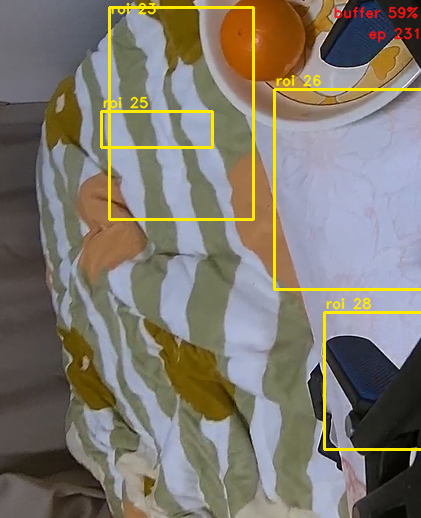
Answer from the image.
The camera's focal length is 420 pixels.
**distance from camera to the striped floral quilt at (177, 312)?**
Approximately 0.630 m.

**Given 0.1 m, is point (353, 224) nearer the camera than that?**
No.

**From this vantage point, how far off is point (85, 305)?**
Approximately 0.950 m.

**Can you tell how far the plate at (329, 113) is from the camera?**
Approximately 0.226 m.

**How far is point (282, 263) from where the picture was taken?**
Approximately 0.507 m.

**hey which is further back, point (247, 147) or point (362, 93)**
Point (247, 147).

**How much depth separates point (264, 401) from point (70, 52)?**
Approximately 0.414 m.

